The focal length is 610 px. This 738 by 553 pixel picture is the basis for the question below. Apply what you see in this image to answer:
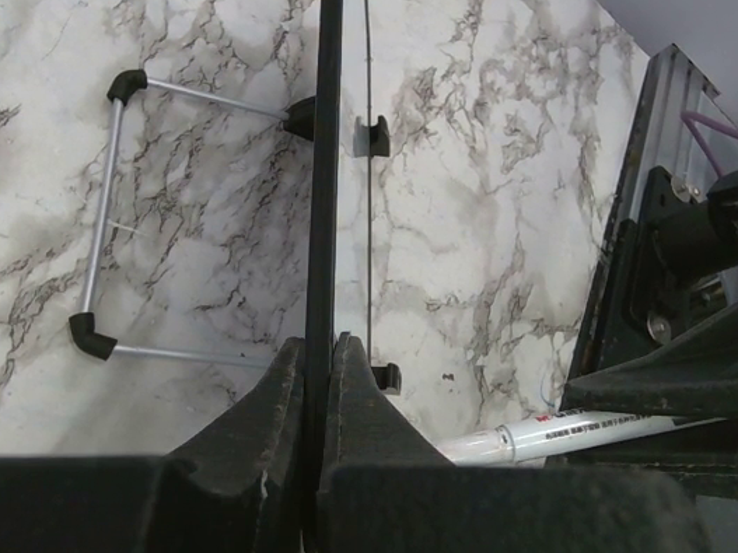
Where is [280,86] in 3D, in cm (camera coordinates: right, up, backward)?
(-5.8, 12.4, -39.2)

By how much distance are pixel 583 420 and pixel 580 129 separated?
470 mm

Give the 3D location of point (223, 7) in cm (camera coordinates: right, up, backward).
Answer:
(-9.5, 17.4, -38.7)

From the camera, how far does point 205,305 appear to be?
1.036 ft

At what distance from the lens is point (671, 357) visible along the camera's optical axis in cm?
17.3

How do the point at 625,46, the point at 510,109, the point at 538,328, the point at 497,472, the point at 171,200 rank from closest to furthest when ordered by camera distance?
the point at 497,472 < the point at 171,200 < the point at 538,328 < the point at 510,109 < the point at 625,46

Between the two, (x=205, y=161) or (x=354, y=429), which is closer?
(x=354, y=429)

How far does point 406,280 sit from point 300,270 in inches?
3.03

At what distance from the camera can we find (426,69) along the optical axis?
0.478 meters

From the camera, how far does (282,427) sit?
0.091m

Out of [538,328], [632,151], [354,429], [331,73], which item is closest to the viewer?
[354,429]

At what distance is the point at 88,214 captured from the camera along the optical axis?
0.977 feet

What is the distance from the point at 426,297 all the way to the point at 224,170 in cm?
15.2

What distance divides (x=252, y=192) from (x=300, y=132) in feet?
0.187

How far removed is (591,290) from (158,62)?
0.365 m

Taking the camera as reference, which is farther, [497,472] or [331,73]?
[331,73]

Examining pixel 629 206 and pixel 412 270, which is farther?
pixel 629 206

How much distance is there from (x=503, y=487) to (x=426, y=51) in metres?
0.492

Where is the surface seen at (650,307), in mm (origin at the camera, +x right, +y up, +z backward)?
(236, -26, -514)

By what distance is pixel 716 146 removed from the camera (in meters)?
0.708

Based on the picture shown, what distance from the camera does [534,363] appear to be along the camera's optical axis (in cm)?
43.5

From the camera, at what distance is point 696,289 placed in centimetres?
56.0

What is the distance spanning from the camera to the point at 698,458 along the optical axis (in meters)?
0.148
